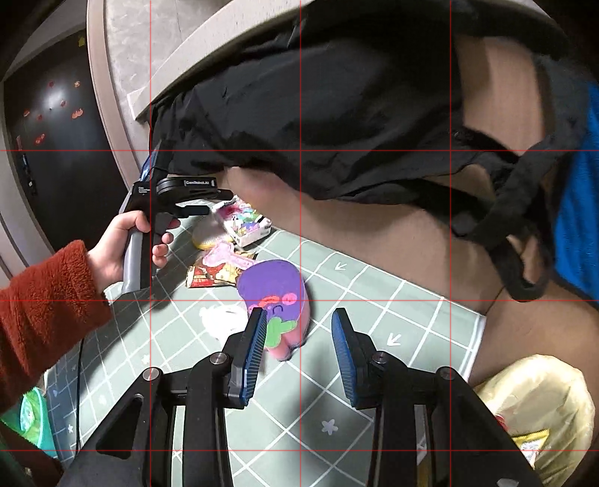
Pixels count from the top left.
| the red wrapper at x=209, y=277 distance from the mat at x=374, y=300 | 20.4 cm |
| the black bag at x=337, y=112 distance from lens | 15.2 cm |
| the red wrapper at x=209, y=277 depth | 28.5 cm |
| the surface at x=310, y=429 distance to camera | 14.6 cm |
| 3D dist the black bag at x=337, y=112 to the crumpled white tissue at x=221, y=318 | 23.5 cm |
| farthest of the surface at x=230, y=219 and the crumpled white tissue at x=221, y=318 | the surface at x=230, y=219 |
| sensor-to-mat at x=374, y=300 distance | 22.9 cm |
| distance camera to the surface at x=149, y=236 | 24.2 cm |
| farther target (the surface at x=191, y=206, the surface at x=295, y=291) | the surface at x=191, y=206 |
